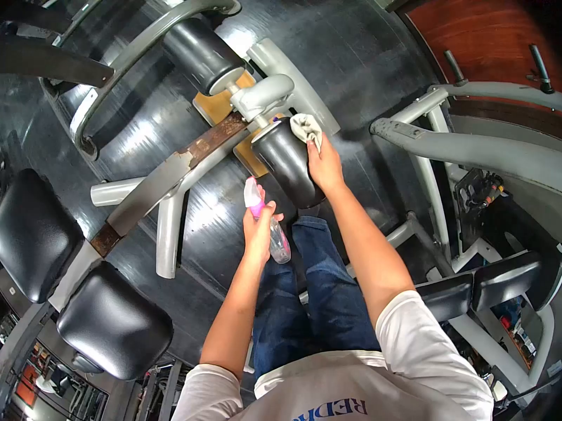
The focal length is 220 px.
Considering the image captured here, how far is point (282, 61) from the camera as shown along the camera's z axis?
709 millimetres

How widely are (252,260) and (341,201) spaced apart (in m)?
0.198

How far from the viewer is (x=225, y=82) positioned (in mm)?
403

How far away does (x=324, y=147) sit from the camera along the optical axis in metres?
0.426

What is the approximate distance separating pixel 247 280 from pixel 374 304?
0.226m

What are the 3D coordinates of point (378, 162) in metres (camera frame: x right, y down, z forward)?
(0.479, -0.237, 0.965)

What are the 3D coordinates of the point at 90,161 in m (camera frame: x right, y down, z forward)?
(-1.023, -0.286, 0.803)

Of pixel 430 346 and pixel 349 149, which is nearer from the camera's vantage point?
pixel 430 346

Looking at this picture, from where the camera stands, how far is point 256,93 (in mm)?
418

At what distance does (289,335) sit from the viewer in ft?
1.711

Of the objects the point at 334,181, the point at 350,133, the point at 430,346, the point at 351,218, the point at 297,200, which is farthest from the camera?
the point at 350,133

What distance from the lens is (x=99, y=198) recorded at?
842mm

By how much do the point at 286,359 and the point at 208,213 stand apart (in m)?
0.777

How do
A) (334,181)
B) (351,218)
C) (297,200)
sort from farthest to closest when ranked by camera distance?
(297,200), (334,181), (351,218)

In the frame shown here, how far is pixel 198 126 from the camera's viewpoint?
87.6 centimetres

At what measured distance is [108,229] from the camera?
356 millimetres

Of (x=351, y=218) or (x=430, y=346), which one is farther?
(x=351, y=218)

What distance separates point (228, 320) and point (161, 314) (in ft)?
0.578

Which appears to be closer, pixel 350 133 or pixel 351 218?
pixel 351 218

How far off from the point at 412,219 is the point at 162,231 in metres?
1.325

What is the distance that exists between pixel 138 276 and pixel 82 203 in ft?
2.049

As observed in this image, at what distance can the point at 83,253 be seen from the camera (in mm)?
306

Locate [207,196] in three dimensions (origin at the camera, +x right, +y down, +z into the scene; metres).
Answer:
(-0.352, -0.068, 0.999)
